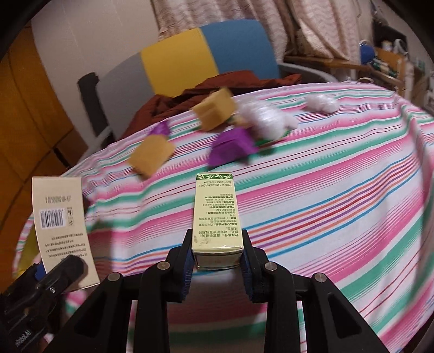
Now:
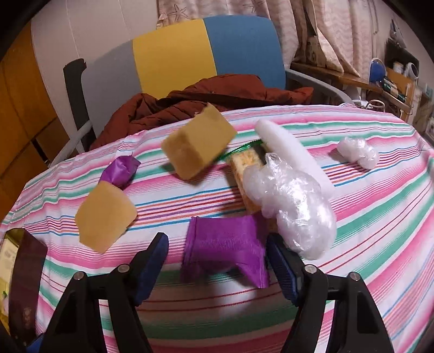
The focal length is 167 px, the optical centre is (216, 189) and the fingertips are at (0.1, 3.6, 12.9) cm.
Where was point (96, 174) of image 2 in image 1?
[133, 147]
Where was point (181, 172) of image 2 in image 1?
[207, 126]
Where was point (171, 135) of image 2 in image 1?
[201, 103]
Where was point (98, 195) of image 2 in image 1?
[149, 141]
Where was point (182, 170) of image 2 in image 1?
[208, 124]
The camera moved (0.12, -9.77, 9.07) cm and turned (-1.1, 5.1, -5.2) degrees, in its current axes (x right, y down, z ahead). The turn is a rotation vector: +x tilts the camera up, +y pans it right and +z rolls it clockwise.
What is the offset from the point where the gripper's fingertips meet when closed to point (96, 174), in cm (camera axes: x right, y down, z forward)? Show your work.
In image 1: (133, 147)
Lens distortion: too large to triangulate
Estimated depth ≈ 23.2 cm
Right of the camera ≈ -20.5 cm
Down from the camera ≈ -2.6 cm
From the fingertips = (right, down, depth) - fingertips = (-20.5, -2.6, 23.2) - (0.1, 3.6, 12.9) = (-20.6, -6.2, 10.3) cm
Would the fingertips close on that exact spot? no
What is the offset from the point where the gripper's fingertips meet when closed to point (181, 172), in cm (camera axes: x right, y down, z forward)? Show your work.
In image 1: (207, 126)
Lens distortion: too large to triangulate
Estimated depth ≈ 16.8 cm
Right of the camera = (x - centre x) · depth / focal length = (181 - 216) · 16.8 / 167 = -3.5 cm
Down from the camera = (y - centre y) · depth / focal length = (172 - 189) · 16.8 / 167 = -1.7 cm
From the fingertips = (right, down, depth) - fingertips = (-3.5, -1.7, 16.8) - (0.1, 3.6, 12.9) = (-3.6, -5.3, 3.9) cm
Would the fingertips close on that exact spot? no
